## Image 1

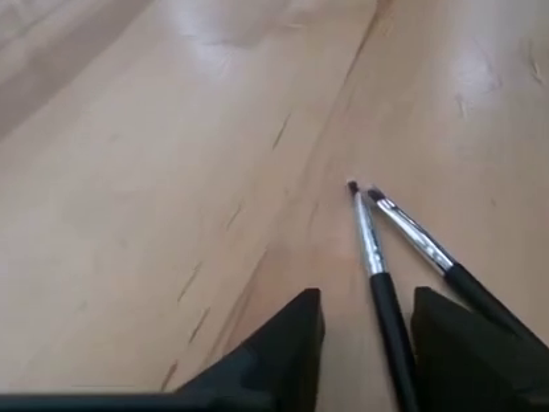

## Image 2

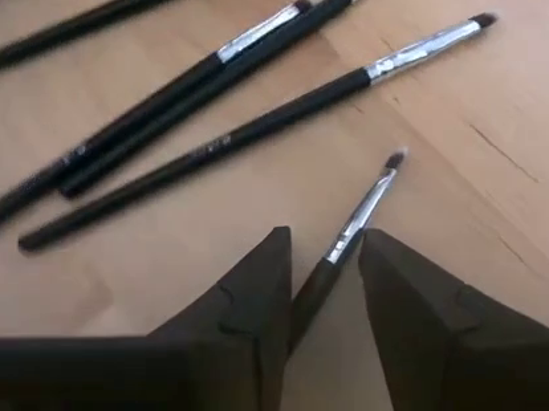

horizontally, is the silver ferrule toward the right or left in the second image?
right
